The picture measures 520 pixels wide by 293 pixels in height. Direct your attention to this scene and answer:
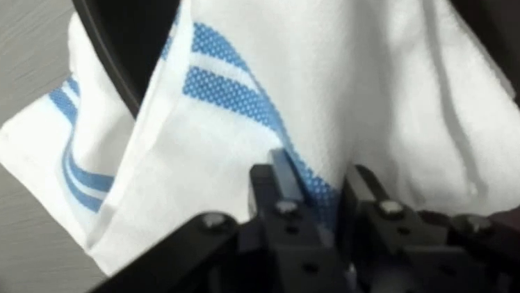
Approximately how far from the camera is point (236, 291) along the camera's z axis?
0.412ft

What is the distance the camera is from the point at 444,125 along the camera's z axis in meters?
0.167

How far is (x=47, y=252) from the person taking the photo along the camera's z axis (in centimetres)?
49.5

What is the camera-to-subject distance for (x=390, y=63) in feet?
0.525

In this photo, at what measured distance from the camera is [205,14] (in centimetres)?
15.6

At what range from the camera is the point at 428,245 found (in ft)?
0.383

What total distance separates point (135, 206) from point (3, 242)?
420 millimetres

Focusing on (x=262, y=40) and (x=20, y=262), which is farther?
(x=20, y=262)

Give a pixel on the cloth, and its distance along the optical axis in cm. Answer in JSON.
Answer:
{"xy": [316, 58], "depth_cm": 14.6}

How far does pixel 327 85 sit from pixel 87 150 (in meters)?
0.174

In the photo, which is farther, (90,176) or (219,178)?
(90,176)

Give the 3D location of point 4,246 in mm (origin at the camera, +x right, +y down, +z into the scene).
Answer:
(-277, 109, 535)

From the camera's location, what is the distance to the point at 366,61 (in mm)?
154

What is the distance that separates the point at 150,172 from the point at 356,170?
7.2 centimetres

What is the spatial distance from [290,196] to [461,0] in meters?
0.109

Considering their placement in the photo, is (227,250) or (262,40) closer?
(227,250)

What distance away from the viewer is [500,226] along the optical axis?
0.420ft

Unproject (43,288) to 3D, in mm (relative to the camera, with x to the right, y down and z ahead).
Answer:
(-241, 159, 554)
